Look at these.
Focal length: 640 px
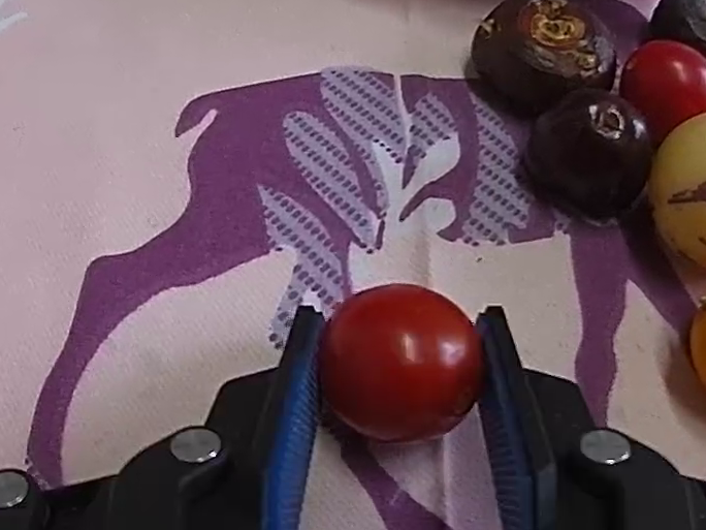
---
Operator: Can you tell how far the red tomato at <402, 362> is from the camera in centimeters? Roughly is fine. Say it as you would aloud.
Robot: ten centimetres
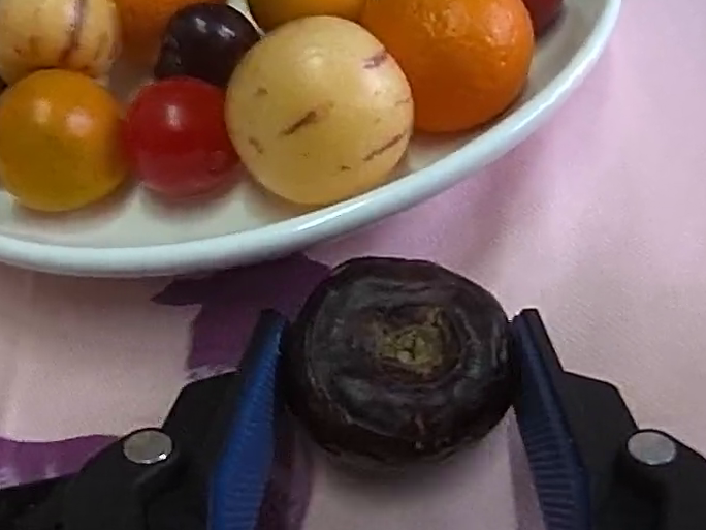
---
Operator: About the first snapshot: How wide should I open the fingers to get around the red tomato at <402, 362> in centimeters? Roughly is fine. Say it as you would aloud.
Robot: three centimetres
